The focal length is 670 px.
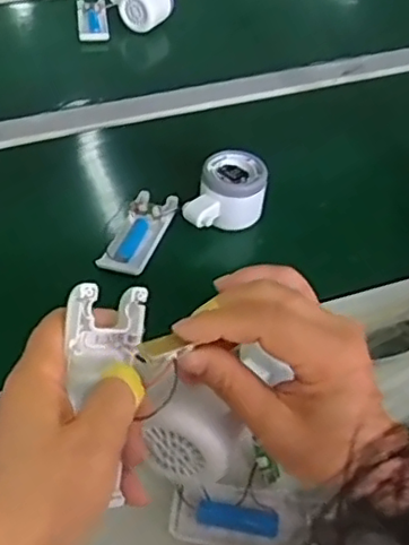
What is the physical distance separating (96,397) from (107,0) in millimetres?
756

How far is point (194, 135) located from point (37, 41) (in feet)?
0.792

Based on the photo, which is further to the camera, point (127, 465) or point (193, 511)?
point (193, 511)

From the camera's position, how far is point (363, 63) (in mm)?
837

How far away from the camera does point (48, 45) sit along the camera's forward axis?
85.5cm

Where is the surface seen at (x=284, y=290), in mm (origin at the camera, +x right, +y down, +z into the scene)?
(38, 8, 331)

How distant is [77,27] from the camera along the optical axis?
2.864 feet

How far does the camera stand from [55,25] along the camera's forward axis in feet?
2.863

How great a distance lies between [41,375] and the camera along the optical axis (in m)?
0.293

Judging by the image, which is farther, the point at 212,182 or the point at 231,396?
the point at 212,182

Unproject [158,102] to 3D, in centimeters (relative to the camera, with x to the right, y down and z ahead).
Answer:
(-5.3, -19.6, 76.8)

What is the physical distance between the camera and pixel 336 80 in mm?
810

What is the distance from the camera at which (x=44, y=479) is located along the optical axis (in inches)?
10.56

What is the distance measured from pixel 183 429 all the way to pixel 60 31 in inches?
26.57

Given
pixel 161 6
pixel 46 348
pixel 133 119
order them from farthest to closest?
pixel 161 6 > pixel 133 119 > pixel 46 348

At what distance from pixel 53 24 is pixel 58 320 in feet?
2.219

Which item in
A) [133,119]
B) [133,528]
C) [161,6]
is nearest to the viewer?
[133,528]

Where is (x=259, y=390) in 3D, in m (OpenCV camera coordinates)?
(0.025, 0.055, 0.327)

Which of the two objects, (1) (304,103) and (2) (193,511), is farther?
(1) (304,103)

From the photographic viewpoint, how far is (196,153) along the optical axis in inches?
34.35

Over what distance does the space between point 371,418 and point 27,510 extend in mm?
153

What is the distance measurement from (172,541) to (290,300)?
188 mm

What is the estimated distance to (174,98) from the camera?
769mm
